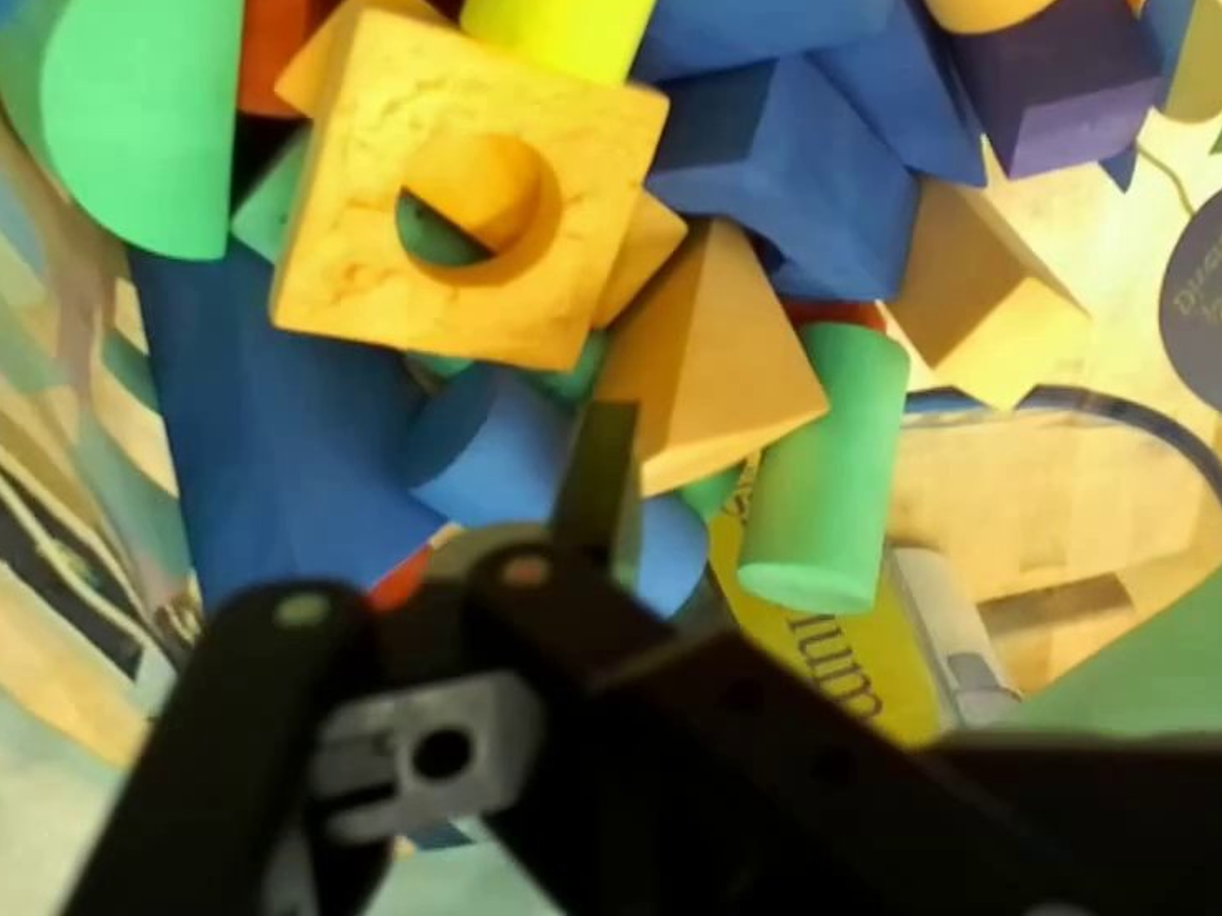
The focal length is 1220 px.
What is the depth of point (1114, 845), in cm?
8.3
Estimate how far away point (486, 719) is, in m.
0.111
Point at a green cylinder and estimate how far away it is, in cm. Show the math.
Position in the image: (823, 486)
Endpoints: (801, 611), (849, 324)
Span in the image = sqrt((849 - 801)^2 + (611 - 324)^2) = 291 px
Real span ≈ 8.0 cm
Depth = focal length * real span / span in the image = 1220 * 8.0 / 291 = 33.5 cm
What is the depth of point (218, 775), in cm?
8.6
